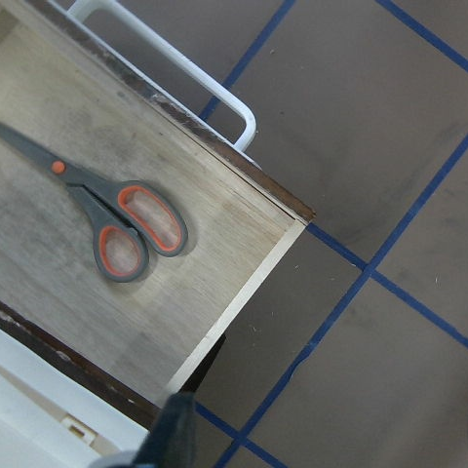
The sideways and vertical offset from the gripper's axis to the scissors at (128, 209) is 0.150 m to the left and 0.057 m up.
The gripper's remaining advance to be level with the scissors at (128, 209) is 0.214 m.
